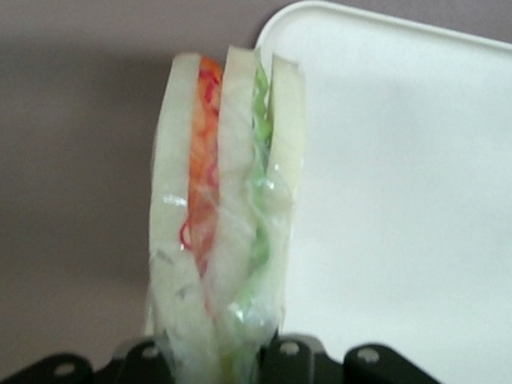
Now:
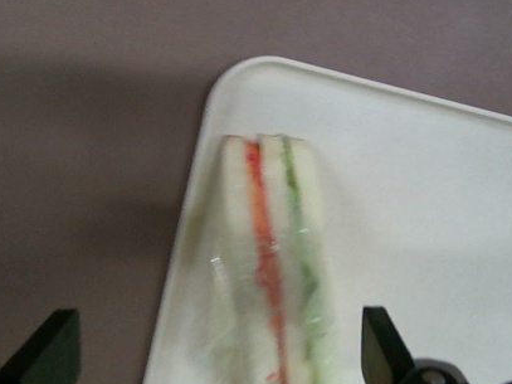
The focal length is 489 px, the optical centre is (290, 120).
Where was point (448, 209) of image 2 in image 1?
[477, 138]
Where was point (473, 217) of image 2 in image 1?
[500, 144]
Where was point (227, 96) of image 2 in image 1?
[272, 40]
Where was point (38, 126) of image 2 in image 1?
[98, 76]
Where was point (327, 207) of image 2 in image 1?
[367, 140]
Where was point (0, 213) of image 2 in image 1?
[68, 157]
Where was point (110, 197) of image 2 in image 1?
hidden
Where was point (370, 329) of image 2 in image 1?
on the gripper
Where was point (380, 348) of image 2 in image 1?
on the gripper
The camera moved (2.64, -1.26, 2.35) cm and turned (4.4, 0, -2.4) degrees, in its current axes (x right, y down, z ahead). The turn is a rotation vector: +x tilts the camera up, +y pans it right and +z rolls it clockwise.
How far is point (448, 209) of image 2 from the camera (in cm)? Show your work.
Same point in image 1: (477, 138)
Lens distortion: small
With the camera's turn undone = (477, 138) rotated by (-4.4, 0, 2.4) degrees = (476, 184)
Shift in x = 476 − 448 = 28 px
Pixels from centre = 476 − 290 = 186 px
Depth = (focal length × move right − pixels from centre × move ahead) / shift = (489 × 2.64 − 186 × 2.35) / 28 = (1290.96 − 437.1) / 28 = 853.86 / 28 = 30.5 cm
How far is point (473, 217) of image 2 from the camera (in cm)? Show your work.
Same point in image 1: (500, 144)
Lens distortion: small
With the camera's turn undone = (500, 144) rotated by (-4.4, 0, 2.4) degrees = (500, 191)
Shift in x = 500 − 473 = 27 px
Pixels from centre = 500 − 290 = 210 px
Depth = (focal length × move right − pixels from centre × move ahead) / shift = (489 × 2.64 − 210 × 2.35) / 27 = (1290.96 − 493.5) / 27 = 797.46 / 27 = 29.5 cm
